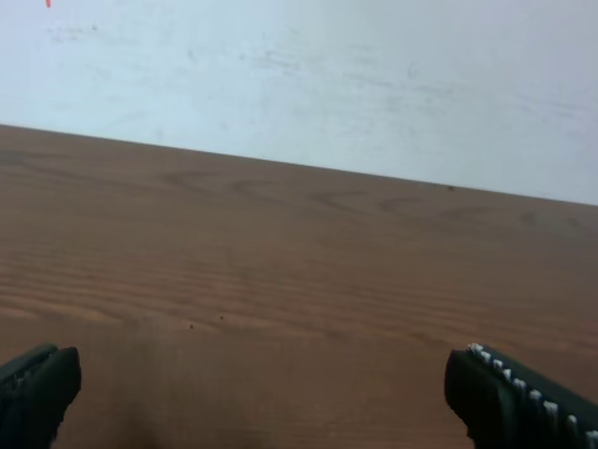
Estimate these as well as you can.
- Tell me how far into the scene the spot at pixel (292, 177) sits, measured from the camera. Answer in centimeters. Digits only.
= 57.5
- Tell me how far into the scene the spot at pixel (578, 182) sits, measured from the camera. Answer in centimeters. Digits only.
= 73.0
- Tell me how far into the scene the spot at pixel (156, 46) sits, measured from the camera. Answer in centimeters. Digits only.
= 51.2
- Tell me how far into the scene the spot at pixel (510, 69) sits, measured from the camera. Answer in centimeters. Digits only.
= 60.2
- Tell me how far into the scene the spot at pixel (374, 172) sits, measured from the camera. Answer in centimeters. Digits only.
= 65.7
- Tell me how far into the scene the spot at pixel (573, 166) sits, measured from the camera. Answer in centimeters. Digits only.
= 71.0
